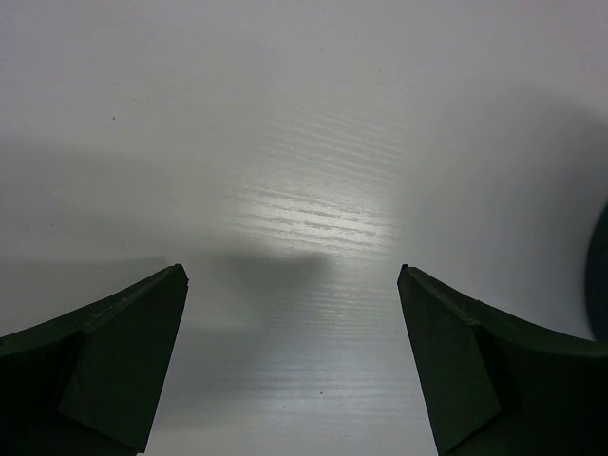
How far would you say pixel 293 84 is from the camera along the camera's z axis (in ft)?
0.596

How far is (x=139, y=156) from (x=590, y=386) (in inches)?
6.59

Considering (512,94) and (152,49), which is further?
(512,94)

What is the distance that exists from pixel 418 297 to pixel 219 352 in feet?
0.327

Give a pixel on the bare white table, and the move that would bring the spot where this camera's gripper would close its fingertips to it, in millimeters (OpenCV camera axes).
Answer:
[304, 123], offset (5, -70, 35)

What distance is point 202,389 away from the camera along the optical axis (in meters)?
0.173

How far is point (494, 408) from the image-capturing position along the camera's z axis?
76 millimetres

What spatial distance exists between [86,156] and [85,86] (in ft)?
0.095

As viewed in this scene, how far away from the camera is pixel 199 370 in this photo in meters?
0.173

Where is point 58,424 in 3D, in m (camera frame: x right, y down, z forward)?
(-0.050, 0.039, 0.074)

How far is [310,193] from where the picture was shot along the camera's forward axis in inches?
7.33

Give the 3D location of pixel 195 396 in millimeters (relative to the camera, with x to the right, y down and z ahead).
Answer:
(-52, 78, 172)

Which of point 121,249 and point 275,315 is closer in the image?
point 121,249

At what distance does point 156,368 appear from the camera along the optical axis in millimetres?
121

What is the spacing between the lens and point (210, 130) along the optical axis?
17.1cm

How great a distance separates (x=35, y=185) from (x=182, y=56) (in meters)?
0.083

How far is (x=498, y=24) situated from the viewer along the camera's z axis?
0.217 m

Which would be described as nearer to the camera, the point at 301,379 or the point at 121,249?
the point at 121,249
